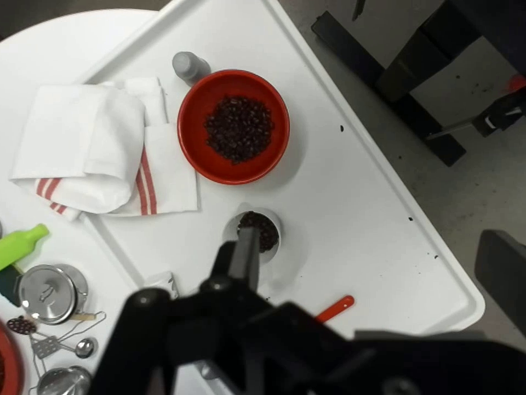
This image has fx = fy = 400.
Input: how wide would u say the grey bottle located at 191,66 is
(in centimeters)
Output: 5.1 cm
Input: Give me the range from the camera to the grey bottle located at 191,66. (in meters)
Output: 0.587 m
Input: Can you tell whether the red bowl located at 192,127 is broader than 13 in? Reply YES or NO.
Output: NO
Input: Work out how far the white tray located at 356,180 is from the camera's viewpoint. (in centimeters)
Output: 61.9 cm
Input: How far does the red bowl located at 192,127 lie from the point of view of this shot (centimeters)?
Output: 61.4 cm
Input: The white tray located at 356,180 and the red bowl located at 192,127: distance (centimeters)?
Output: 26.4 cm
